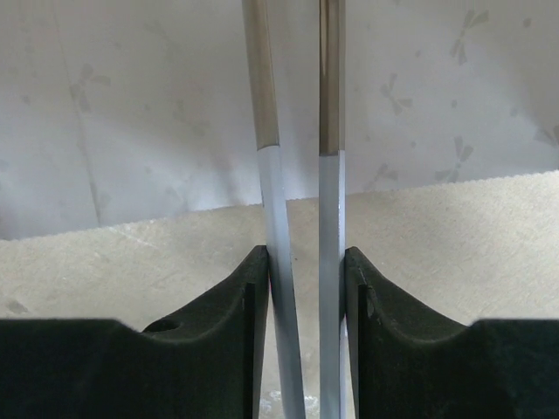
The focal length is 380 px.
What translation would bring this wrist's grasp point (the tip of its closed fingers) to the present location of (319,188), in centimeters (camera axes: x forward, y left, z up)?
(2.3, -0.7, 2.8)

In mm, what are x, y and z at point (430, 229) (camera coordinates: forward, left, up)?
(183, -76, -10)

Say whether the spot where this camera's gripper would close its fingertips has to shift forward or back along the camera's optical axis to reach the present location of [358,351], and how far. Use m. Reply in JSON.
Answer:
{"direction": "back", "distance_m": 0.056}

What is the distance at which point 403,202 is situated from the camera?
0.595 feet

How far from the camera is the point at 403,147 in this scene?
176mm

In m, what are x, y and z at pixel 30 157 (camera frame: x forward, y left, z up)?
(0.182, 0.114, 0.024)

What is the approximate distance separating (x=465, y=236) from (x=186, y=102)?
150 millimetres

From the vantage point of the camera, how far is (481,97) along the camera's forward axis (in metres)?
0.171

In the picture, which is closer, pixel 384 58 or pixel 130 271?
pixel 384 58

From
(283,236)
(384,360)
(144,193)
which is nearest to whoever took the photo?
(384,360)

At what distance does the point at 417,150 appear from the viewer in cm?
17.6

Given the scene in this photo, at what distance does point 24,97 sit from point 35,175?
35 mm

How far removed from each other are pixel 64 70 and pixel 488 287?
0.229m

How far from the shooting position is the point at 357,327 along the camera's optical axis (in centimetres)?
9.6

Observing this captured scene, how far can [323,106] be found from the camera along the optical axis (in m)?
0.173

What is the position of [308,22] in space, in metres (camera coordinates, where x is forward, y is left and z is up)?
(0.167, -0.013, 0.083)

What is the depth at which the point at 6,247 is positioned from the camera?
0.189 meters

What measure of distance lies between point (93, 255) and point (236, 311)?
0.429 ft

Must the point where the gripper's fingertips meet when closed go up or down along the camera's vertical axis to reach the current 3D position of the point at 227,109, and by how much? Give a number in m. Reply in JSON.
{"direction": "up", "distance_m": 0.064}

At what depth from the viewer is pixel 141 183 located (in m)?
0.183

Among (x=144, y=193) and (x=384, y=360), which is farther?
(x=144, y=193)

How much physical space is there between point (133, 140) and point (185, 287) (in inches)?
2.93

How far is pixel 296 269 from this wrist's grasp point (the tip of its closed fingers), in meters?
0.041

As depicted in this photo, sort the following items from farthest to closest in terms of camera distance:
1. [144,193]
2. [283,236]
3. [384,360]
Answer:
[144,193]
[283,236]
[384,360]

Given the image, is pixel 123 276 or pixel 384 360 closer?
pixel 384 360

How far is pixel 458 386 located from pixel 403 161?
15.1 cm

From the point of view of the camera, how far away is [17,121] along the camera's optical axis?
17.9 cm
